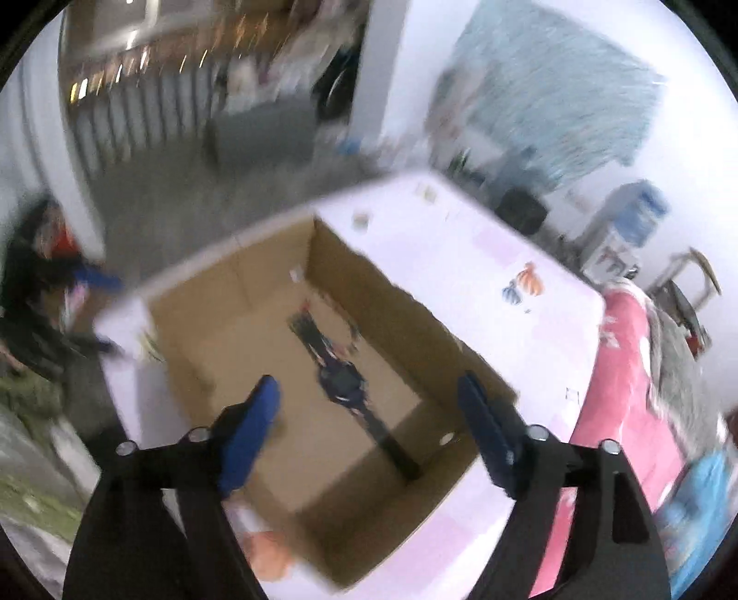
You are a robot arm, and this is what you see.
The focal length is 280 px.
The estimated depth of pixel [224, 188] from the camera is 126.6 cm.
Pixel [515, 425] sits 7.4 cm from the camera.
The camera's distance to pixel [145, 226] comes out to 104.7 cm.
The image puts pixel [247, 178] at a depth of 133.7 cm.
How much farther pixel [256, 214] is than pixel [206, 334] from the camera: 87.3 cm.
Pixel [550, 175] lies at roughly 139.7 cm from the camera.
